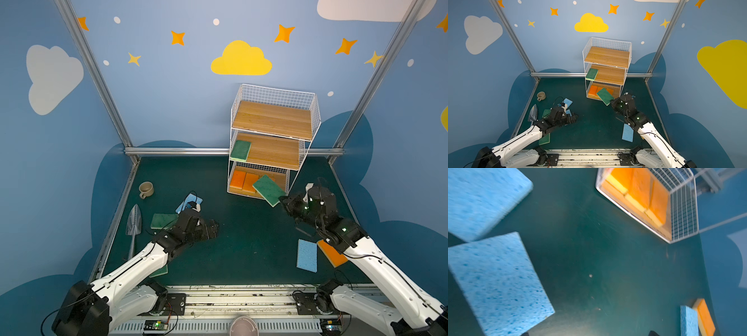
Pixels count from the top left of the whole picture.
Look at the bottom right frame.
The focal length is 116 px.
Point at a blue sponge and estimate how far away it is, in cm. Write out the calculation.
Location: (496, 284)
Edges: (477, 241), (526, 330)
Span in pixels = √((526 − 477)² + (330 − 241)²) = 102 px
Real span ≈ 11.8 cm
Depth = focal length × real span / span in pixels = 116 × 11.8 / 102 = 13.4 cm
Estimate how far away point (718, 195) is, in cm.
52.5
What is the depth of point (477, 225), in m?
0.140
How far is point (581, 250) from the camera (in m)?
0.218
